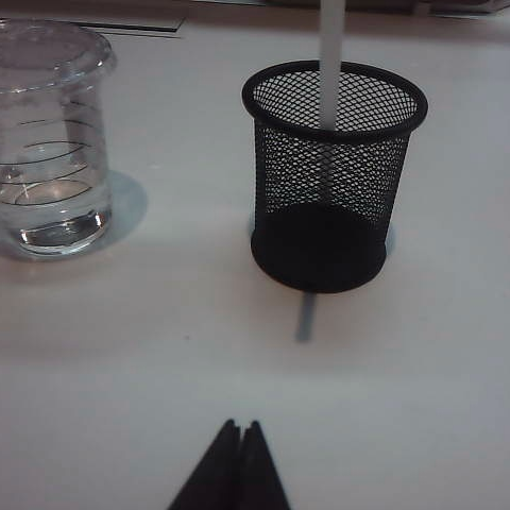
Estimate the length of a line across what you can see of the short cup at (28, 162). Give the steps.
Actual span ≈ 12.5 cm
Opposite edges: (28, 20), (28, 255)
Span in pixels = 255 - 20 = 235 px
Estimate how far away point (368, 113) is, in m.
0.26
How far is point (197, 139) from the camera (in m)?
0.39
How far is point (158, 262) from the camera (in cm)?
28.1
